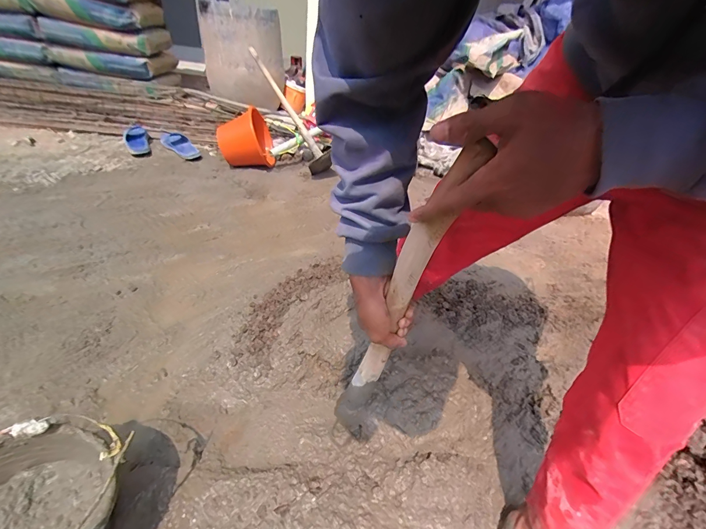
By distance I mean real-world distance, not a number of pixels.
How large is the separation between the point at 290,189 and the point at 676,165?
1540 mm

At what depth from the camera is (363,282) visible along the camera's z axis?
438 mm

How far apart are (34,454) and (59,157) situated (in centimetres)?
181.0

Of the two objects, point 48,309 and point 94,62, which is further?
point 94,62

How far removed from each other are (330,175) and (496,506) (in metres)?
1.466

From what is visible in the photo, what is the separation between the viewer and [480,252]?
0.639 metres

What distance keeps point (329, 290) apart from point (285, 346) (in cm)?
22.7

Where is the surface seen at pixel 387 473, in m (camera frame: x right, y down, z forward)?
(0.069, 0.422, 0.693)

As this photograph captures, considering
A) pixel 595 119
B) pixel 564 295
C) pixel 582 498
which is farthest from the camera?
pixel 564 295

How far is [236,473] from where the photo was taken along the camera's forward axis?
72.5 cm

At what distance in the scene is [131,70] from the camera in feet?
7.190

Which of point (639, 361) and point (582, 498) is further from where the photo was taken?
point (582, 498)

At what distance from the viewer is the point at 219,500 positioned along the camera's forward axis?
68.8 centimetres

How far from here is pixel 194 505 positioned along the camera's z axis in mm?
676

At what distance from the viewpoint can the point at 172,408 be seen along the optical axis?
845 mm

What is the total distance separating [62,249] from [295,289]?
90.2cm

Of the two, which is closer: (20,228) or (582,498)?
(582,498)

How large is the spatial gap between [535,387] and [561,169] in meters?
0.774

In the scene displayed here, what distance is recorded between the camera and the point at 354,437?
0.757 metres

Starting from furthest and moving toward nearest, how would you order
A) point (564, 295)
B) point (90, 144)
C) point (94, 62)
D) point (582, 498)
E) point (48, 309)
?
1. point (94, 62)
2. point (90, 144)
3. point (564, 295)
4. point (48, 309)
5. point (582, 498)

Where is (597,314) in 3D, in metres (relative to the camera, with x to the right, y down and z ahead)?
(0.777, 0.158, 1.091)

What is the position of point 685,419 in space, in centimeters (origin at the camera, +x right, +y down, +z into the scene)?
(35.9, 16.7, 37.1)

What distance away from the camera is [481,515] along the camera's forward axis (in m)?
0.670
